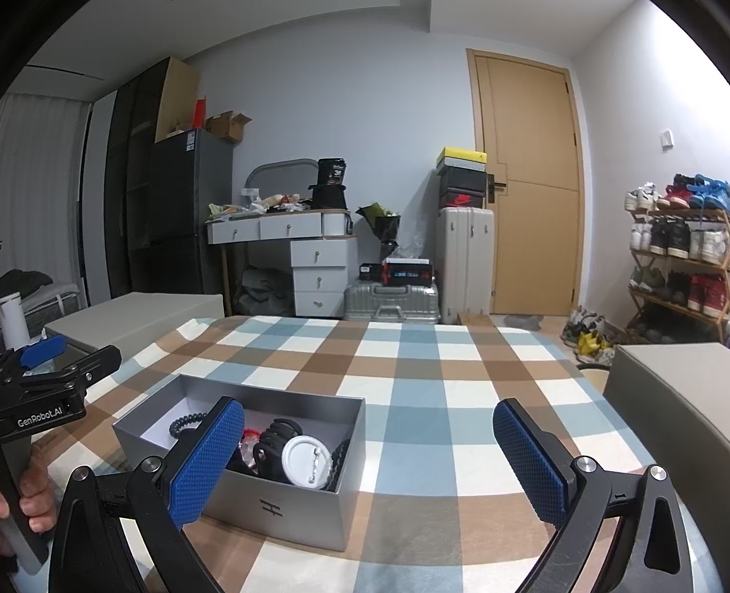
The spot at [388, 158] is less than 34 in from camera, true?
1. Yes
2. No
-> 2.
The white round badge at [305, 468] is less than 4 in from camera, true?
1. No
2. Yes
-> 1.
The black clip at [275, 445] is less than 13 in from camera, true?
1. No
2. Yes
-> 2.
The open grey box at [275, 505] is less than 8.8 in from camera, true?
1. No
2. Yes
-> 2.
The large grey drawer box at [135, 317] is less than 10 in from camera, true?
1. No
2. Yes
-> 1.
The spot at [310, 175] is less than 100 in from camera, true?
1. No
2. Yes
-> 2.
